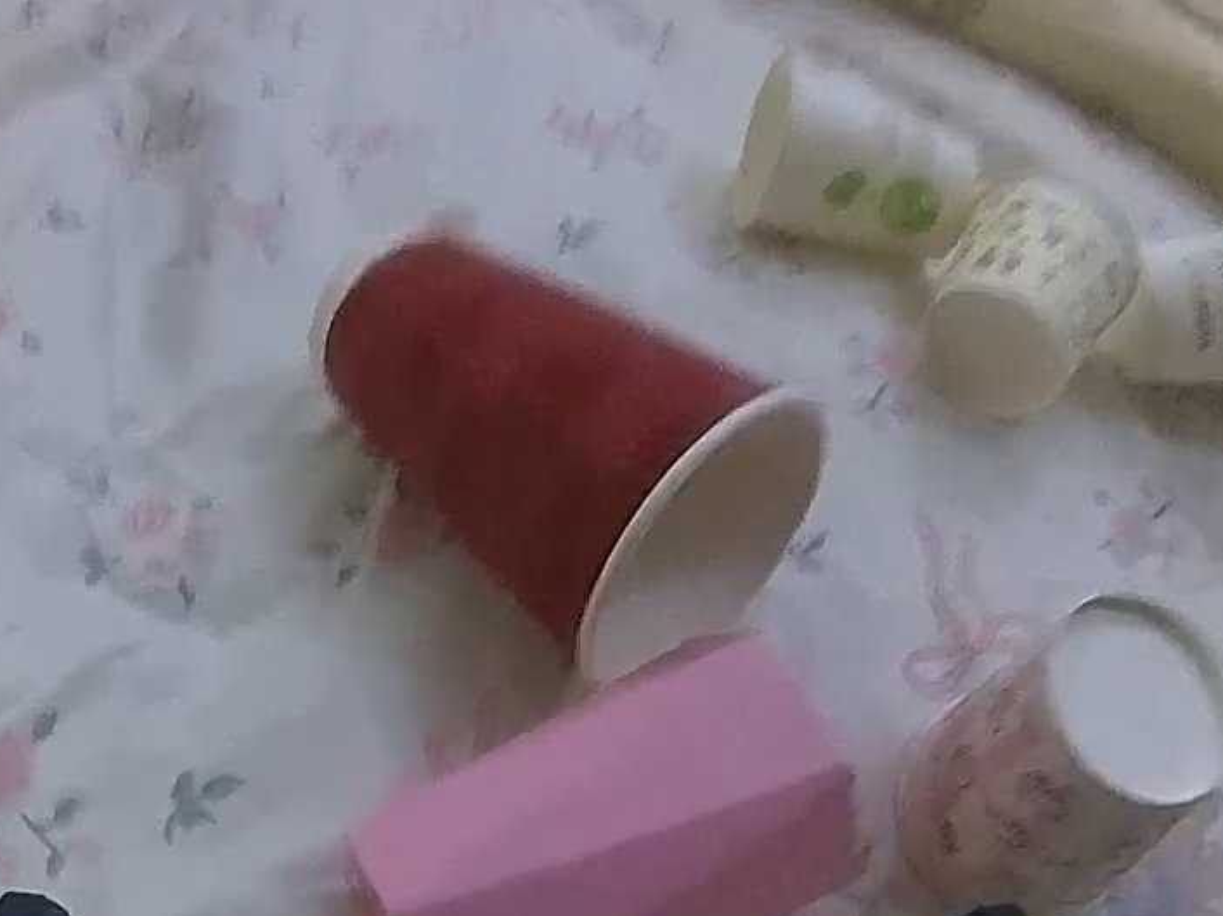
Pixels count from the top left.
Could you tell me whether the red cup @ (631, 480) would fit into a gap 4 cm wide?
No

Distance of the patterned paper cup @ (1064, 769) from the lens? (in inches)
8

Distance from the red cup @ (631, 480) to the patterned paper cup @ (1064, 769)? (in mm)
110

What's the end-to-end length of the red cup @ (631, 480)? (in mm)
137

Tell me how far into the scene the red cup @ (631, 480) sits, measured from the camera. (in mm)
218

